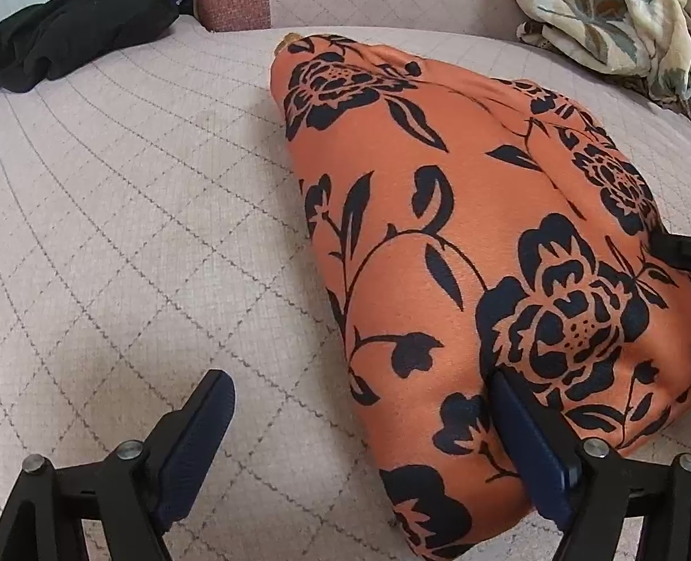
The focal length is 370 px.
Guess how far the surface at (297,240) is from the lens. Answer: About 18.1 cm.
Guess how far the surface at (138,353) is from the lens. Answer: About 13.9 cm.
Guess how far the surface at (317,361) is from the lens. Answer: About 14.7 cm.
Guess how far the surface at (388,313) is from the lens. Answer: About 10.5 cm.
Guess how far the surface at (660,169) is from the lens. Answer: About 27.3 cm.
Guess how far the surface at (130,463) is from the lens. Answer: About 6.4 cm.
